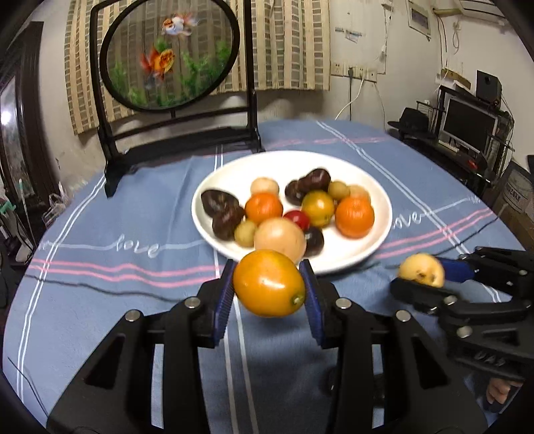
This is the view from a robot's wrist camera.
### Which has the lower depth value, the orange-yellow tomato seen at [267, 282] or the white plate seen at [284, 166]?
the orange-yellow tomato

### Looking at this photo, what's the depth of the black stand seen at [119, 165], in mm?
380 millimeters

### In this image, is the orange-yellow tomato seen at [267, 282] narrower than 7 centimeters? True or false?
true

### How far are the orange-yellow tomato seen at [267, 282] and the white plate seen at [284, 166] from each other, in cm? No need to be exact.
28 centimeters

